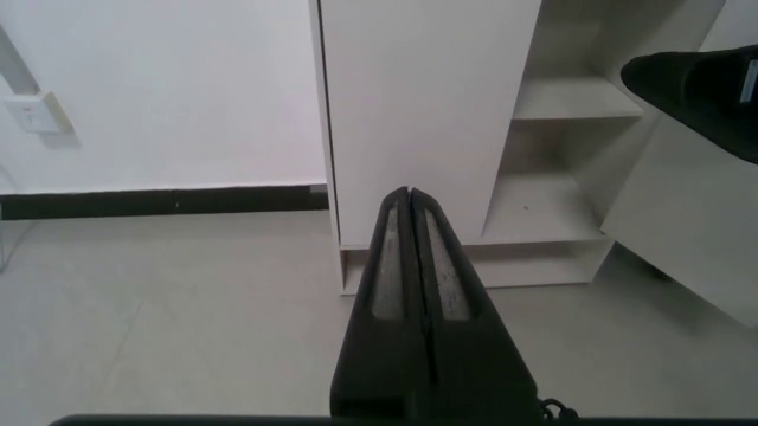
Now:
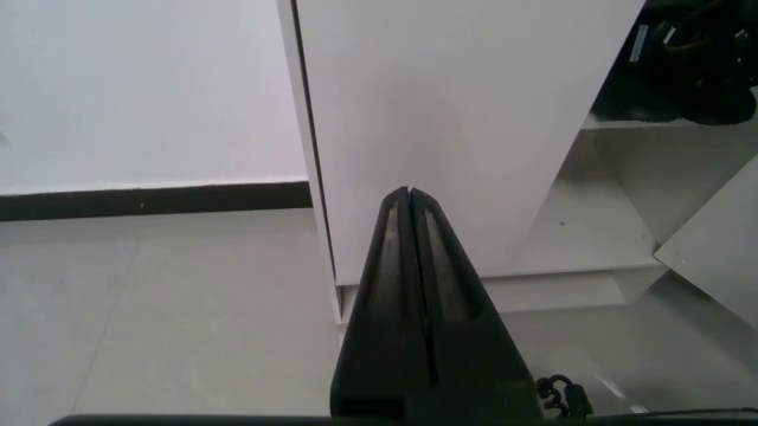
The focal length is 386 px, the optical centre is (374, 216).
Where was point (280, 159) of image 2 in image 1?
[295, 164]
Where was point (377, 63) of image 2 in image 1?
[376, 63]
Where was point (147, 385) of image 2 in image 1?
[181, 341]
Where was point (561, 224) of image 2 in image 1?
[520, 208]
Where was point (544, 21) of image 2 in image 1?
[478, 38]
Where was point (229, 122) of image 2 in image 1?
[257, 132]
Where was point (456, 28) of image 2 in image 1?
[424, 42]
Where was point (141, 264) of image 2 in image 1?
[175, 251]
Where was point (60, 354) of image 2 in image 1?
[108, 318]
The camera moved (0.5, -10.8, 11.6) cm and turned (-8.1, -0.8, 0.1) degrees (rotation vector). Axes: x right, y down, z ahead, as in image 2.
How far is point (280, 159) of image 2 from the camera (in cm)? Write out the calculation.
Same point in image 1: (295, 164)
Lens distortion: small
Without the rotation = (295, 164) rotated by (8.1, 0.8, -0.1) degrees = (298, 107)
Parallax in y = 107 − 159 = -52 px
Pixels from centre = 107 − 216 = -109 px
Depth = (focal length × move down − pixels from centre × move ahead) / parallax = (386 × (-10.8) − (-109) × 11.6) / (-52) = (-4168.8 − (-1264.4)) / (-52) = -2904.4 / (-52) = 55.9 cm
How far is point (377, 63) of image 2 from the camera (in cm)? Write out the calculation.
Same point in image 1: (376, 63)
Lens distortion: small
Without the rotation = (376, 63) rotated by (8.1, 0.8, -0.1) degrees = (381, -4)
Parallax in y = -4 − 63 = -67 px
Pixels from centre = -4 − 216 = -220 px
Depth = (focal length × move down − pixels from centre × move ahead) / parallax = (386 × (-10.8) − (-220) × 11.6) / (-67) = (-4168.8 − (-2552)) / (-67) = -1616.8 / (-67) = 24.1 cm
